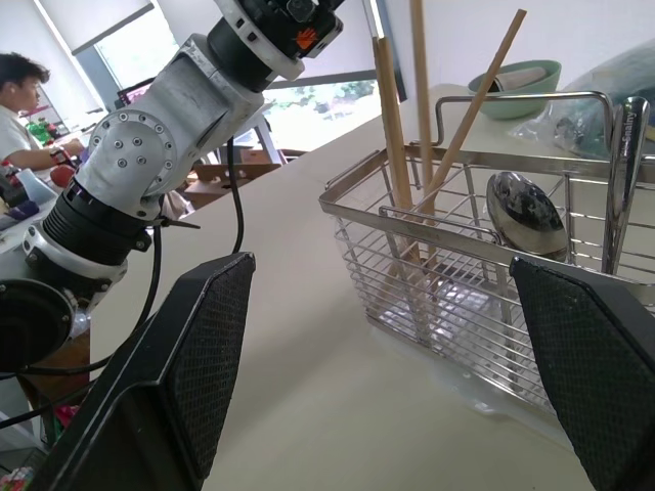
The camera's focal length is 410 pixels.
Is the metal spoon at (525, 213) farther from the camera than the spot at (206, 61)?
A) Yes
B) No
B
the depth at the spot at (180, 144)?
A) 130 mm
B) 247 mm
B
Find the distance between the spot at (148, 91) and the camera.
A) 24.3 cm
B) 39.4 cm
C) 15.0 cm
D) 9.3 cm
A
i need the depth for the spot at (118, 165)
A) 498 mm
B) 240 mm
B
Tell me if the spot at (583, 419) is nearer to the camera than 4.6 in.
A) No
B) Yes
B
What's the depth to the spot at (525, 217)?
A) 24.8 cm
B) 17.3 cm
B
